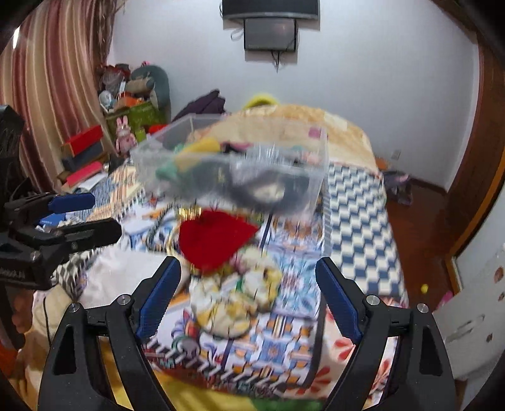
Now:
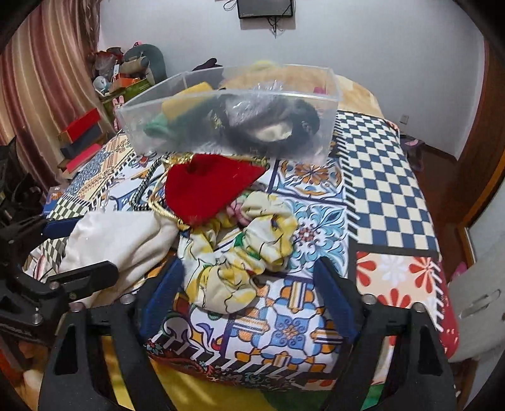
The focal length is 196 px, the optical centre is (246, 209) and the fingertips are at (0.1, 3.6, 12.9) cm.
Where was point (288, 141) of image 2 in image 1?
[280, 201]
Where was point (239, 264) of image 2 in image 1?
[239, 303]
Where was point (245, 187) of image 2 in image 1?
[243, 242]
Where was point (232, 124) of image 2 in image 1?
[234, 182]
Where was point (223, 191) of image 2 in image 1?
[227, 246]
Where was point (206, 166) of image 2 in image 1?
[212, 222]
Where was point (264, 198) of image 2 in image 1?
[258, 254]
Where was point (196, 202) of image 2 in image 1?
[206, 253]
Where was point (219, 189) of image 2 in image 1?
[224, 244]
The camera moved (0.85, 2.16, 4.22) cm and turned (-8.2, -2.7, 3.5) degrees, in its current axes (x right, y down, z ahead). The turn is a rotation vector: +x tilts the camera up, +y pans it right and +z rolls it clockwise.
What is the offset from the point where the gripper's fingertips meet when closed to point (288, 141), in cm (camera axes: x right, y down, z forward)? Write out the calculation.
Match in image 1: (280, 201)
Lens distortion: too large to triangulate
Estimated depth ≈ 17.0 cm
Right of the camera ≈ 3.8 cm
Down from the camera ≈ -6.3 cm
Offset = (right, down, depth) - fingertips = (3.8, -6.3, 17.0) - (0.1, 3.6, 12.9) = (3.7, -9.9, 4.1) cm
Would the fingertips close on that exact spot? no
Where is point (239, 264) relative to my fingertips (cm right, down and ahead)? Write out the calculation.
Match in image 1: (239, 303)
Lens distortion: small
Corrected for the turn = (239, 303) rotated by (8.2, 2.7, -3.5) degrees = (253, 270)
Disparity in x = 253 - 239 = 14 px
Pixels from centre = 253 - 246 = 7 px
Depth = (focal length * move right - pixels from centre * move ahead) / disparity = (196 * 0.85 - 7 * 4.22) / 14 = (166.6 - 29.54) / 14 = 137.06 / 14 = 9.8 cm
Right of the camera = (x - centre x) * depth / focal length = (239 - 246) * 9.8 / 196 = -0.4 cm
Down from the camera = (y - centre y) * depth / focal length = (264 - 209) * 9.8 / 196 = 2.8 cm
Offset = (right, down, depth) - fingertips = (-0.4, 2.8, 9.8) - (0.1, 3.6, 12.9) = (-0.5, -0.8, -3.1) cm
Would the fingertips close on that exact spot? maybe
